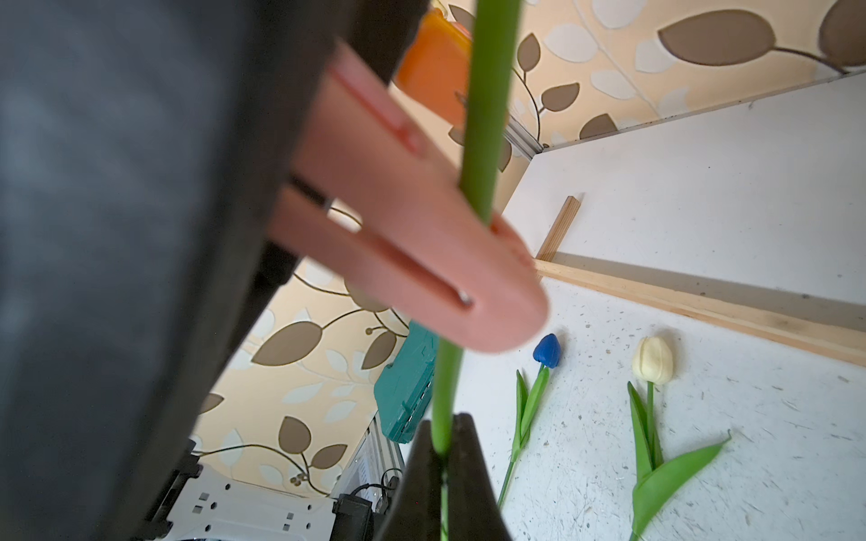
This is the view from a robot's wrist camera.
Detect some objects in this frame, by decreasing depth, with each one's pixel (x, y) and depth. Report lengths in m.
1. teal plastic box: [403, 394]; 0.629 m
2. wooden strip: [555, 235]; 0.528 m
3. blue tulip: [547, 352]; 0.407 m
4. white tulip: [652, 361]; 0.296 m

